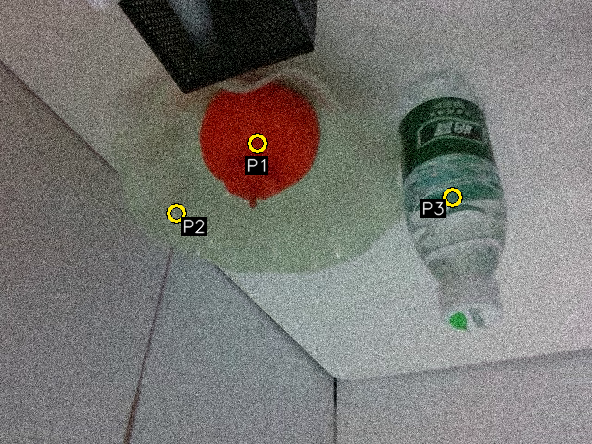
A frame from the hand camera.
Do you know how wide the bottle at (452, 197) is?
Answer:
approx. 2.3 inches
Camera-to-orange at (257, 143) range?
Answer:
approx. 15.2 inches
